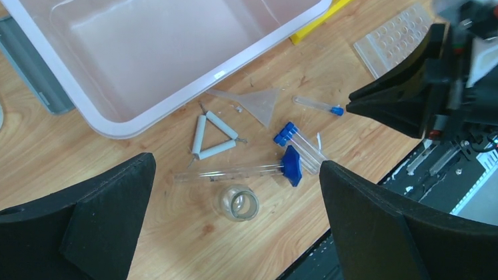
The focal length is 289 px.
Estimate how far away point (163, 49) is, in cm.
40.6
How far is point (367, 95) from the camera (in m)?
0.302
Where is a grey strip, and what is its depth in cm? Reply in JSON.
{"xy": [28, 63], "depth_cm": 24.4}
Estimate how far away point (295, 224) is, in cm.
41.9
